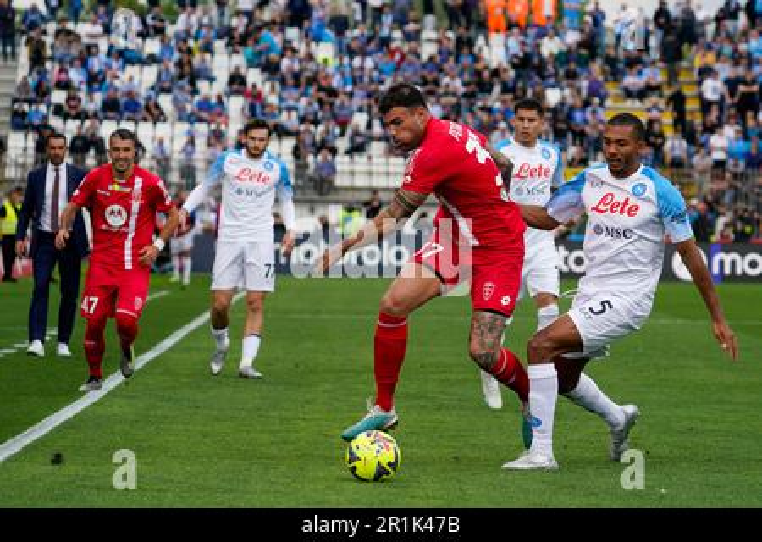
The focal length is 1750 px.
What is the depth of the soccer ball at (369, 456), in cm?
996.9
